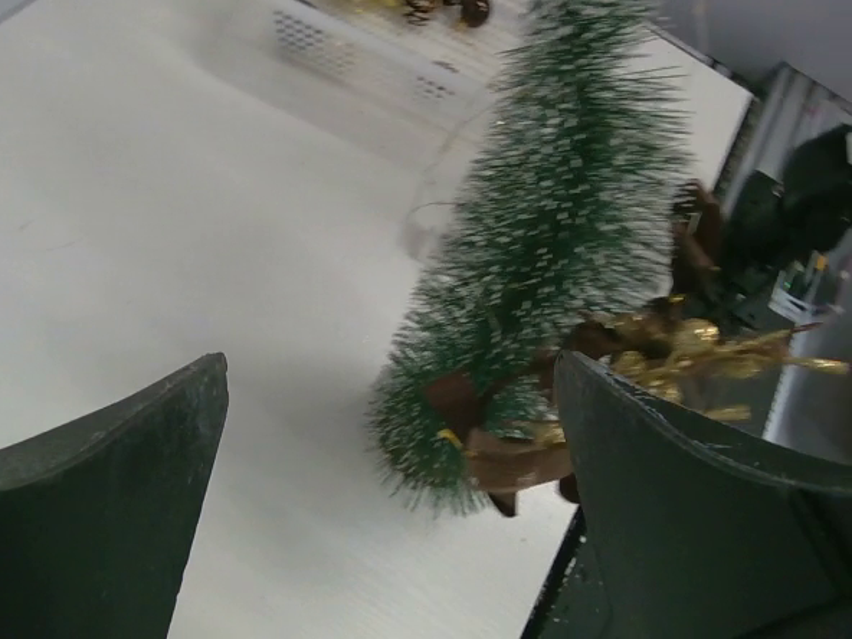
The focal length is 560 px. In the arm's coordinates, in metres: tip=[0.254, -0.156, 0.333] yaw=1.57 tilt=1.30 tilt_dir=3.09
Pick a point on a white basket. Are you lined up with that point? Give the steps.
White basket: at (383, 56)
Where the gripper would land if lowered vertically: (327, 484)
Offset right in the image ≈ 0.029 m
Offset up in the image ≈ 0.349 m
Image right, in the arm's axes = (cos(yaw), sin(yaw)) = (cos(1.57), sin(1.57)) = (0.001, 1.000)
Image up, in the arm's axes = (-sin(yaw), cos(yaw)) = (-1.000, 0.001)
Move = offset right × image right + offset up × image up = 0.029 × (0.001, 1.000) + 0.349 × (-1.000, 0.001) = (-0.349, 0.029) m
New position = tip + move = (0.254, -0.156) + (-0.349, 0.029) = (-0.095, -0.127) m
Distance to move = √((-0.349)² + 0.029²) = 0.350 m
Lined up (within 0.02 m)? 0.350 ≥ 0.02, so no
